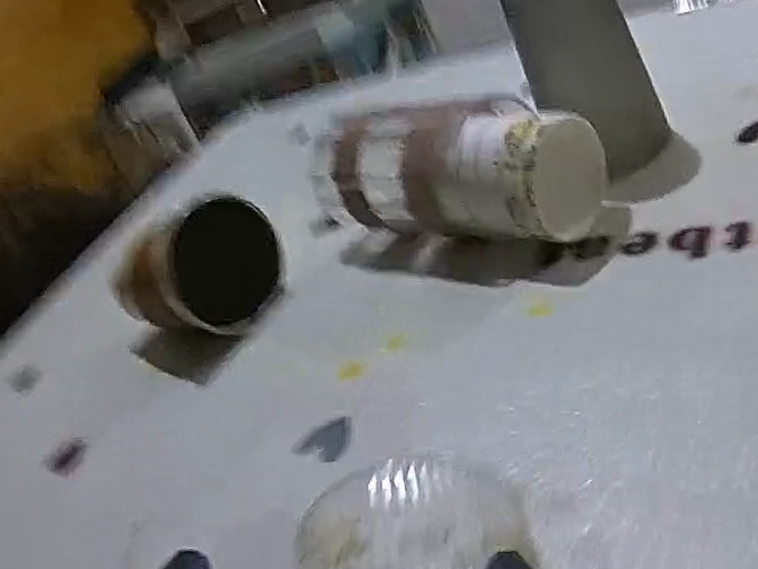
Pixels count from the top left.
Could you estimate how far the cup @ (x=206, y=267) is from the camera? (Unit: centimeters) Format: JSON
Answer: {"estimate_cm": 50.8}
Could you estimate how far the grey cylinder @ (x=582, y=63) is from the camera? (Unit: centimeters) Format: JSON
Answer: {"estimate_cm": 42.9}
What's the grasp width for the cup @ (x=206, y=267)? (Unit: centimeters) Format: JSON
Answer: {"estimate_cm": 8.4}
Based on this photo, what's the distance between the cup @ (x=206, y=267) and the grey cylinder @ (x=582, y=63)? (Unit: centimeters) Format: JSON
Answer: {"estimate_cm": 25.2}
